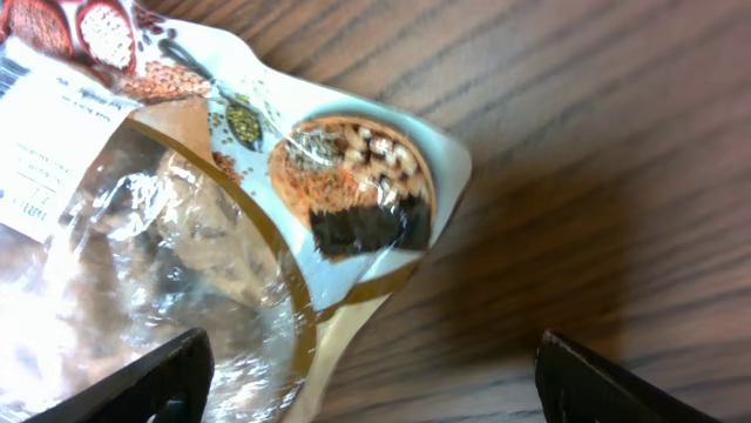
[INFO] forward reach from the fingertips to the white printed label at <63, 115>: 3.1cm
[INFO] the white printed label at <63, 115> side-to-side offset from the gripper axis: 8.4cm left
